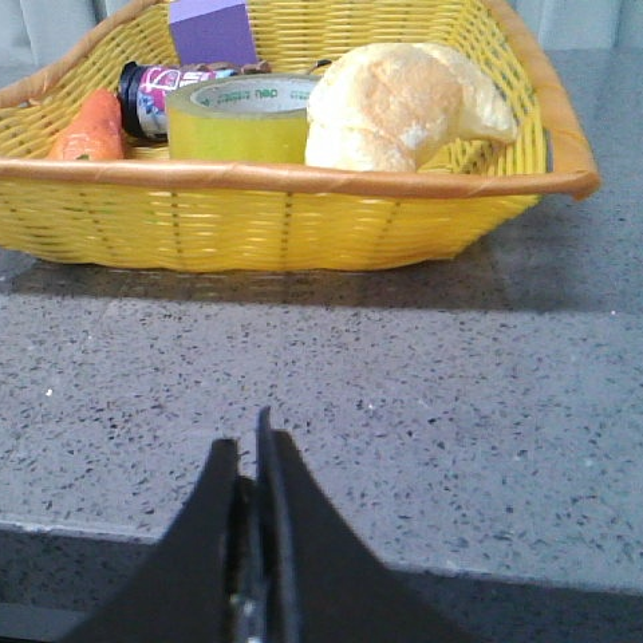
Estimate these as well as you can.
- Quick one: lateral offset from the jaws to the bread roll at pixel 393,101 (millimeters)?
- 60 millimeters to the right
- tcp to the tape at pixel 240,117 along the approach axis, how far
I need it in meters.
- 0.238 meters
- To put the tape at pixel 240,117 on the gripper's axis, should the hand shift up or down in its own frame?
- up
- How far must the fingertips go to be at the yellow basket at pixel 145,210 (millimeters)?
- 181 millimeters
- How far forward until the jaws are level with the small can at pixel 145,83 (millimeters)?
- 372 millimeters
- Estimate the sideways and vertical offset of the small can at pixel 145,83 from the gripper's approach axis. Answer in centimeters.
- 7.0 centimeters to the left / 5.5 centimeters up
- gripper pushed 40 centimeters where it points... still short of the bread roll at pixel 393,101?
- no
